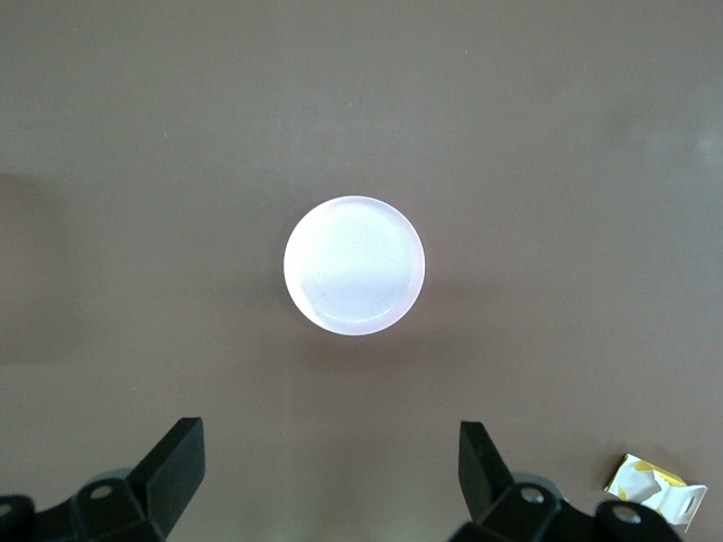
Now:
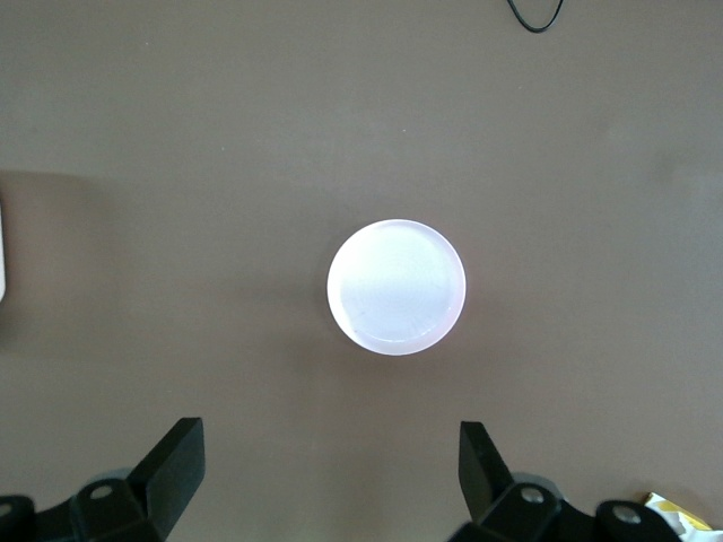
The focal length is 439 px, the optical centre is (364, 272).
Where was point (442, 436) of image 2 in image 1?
[413, 414]
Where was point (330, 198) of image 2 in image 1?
[280, 179]
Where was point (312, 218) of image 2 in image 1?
[263, 201]
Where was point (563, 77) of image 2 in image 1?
[509, 39]
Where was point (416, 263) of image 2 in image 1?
[373, 240]
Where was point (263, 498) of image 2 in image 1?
[238, 489]
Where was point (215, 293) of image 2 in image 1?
[170, 284]
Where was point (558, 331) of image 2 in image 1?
[523, 299]
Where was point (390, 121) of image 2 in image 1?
[335, 95]
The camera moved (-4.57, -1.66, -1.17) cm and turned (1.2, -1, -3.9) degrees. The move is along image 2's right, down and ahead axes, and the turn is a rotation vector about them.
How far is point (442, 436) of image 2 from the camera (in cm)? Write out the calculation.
Match in image 1: (413, 414)
Lens distortion: small
Without the rotation = (413, 414) rotated by (-1.2, 1, 3.9) degrees = (411, 428)
Parallax in x = 411 - 442 = -31 px
Pixels from centre = 411 - 364 = 47 px
Depth = (focal length * move right - pixels from centre * move ahead) / parallax = (439 * (-4.57) - 47 * (-1.17)) / (-31) = (-2006.23 - (-54.99)) / (-31) = -1951.24 / (-31) = 62.9 cm
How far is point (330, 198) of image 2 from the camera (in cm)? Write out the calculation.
Match in image 1: (280, 179)
Lens distortion: small
Without the rotation = (280, 179) rotated by (-1.2, 1, 3.9) degrees = (294, 184)
Parallax in x = 294 - 330 = -36 px
Pixels from centre = 294 - 364 = -70 px
Depth = (focal length * move right - pixels from centre * move ahead) / parallax = (439 * (-4.57) - (-70) * (-1.17)) / (-36) = (-2006.23 - 81.9) / (-36) = -2088.13 / (-36) = 58.0 cm
